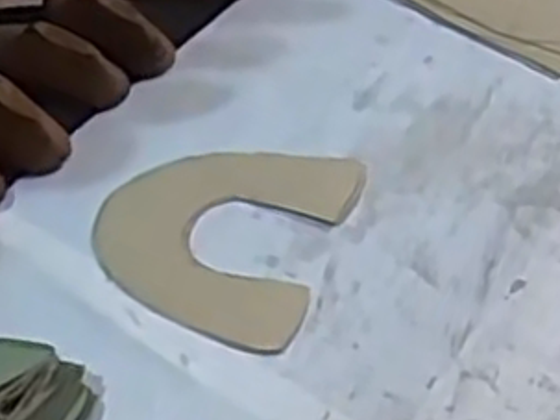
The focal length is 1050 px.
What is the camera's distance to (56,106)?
83.8 cm

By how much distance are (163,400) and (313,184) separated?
7.11 inches

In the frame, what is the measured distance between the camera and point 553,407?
0.603 meters

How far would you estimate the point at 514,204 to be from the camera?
696 mm

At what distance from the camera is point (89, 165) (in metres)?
0.805

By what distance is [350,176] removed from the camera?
0.745 m

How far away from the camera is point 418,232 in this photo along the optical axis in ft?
2.308

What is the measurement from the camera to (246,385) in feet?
2.184

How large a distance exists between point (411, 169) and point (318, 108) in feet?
0.306

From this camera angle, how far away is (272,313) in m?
0.692

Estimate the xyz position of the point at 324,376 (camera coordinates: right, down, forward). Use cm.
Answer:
(2.8, 10.3, 65.6)

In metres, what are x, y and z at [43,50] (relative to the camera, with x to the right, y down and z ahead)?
(-0.169, -0.117, 0.825)

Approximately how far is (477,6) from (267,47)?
0.169 metres

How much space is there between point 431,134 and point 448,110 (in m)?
0.025

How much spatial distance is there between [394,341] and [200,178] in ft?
0.650

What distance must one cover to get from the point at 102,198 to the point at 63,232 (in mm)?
36

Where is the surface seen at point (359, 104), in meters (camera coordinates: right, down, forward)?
(0.059, -0.078, 0.783)

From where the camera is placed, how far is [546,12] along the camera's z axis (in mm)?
790
